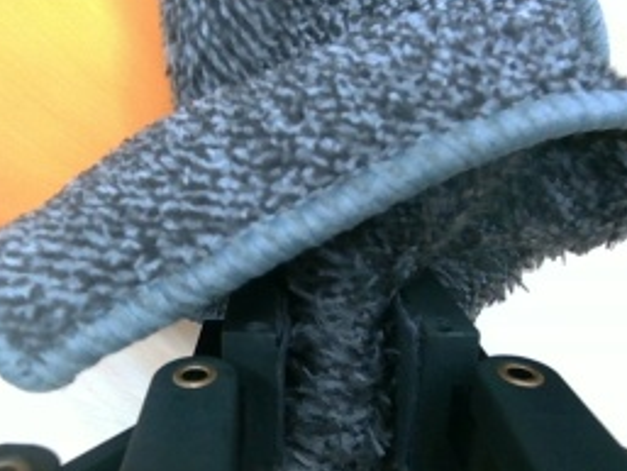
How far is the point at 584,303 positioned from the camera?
19.1cm

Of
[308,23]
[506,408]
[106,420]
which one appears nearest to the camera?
[506,408]

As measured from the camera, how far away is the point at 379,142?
0.231 ft

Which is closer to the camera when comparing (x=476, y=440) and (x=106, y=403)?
(x=476, y=440)

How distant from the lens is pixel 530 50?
76 millimetres

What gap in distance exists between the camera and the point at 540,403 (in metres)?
0.06

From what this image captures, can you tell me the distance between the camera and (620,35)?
0.24 metres

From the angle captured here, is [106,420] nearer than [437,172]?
No

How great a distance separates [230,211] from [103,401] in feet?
0.41

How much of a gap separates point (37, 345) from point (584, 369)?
17.4 centimetres

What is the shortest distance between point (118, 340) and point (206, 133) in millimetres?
31

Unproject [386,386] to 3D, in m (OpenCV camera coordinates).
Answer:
(0.012, 0.025, 0.087)

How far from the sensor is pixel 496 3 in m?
0.08

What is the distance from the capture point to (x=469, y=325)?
0.08m

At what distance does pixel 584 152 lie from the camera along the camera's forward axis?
0.295ft

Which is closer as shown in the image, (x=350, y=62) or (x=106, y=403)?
(x=350, y=62)

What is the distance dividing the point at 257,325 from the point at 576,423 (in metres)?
0.04

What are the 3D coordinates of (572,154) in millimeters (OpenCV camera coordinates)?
(42, -13, 90)

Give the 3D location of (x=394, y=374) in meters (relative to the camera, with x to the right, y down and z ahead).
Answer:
(0.013, 0.023, 0.086)

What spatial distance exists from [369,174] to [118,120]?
2.13 inches

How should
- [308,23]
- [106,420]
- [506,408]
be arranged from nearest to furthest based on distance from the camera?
[506,408] < [308,23] < [106,420]

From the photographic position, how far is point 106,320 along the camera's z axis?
6.9cm
